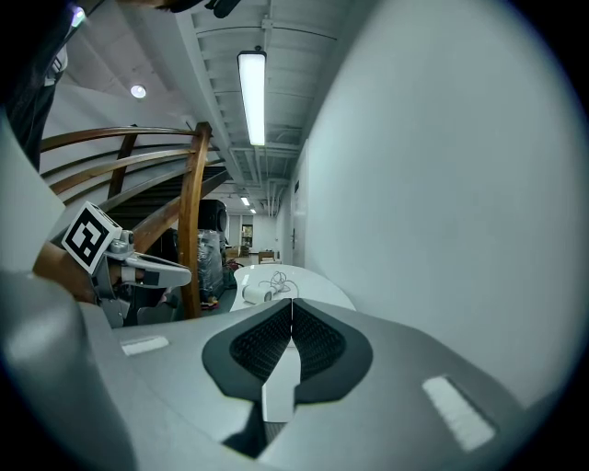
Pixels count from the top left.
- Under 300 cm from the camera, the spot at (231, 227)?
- No.
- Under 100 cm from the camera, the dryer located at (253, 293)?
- Yes.
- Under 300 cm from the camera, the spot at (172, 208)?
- Yes.
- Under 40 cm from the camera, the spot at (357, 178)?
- No.
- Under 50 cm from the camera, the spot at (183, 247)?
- No.
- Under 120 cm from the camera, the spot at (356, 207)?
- Yes.
